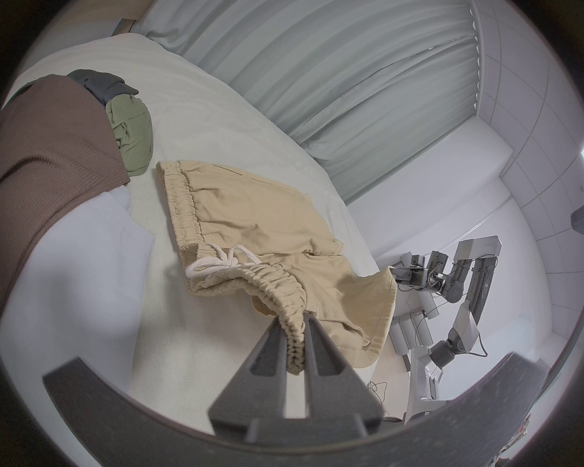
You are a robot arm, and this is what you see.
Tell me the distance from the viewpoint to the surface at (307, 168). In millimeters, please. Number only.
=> 927
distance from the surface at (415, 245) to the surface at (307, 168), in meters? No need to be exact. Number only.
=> 2.17
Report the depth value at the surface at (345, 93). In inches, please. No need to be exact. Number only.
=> 37
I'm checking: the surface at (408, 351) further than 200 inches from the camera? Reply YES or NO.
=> NO.
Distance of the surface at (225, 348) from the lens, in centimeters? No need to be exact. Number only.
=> 13
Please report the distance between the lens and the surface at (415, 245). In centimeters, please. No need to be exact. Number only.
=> 202
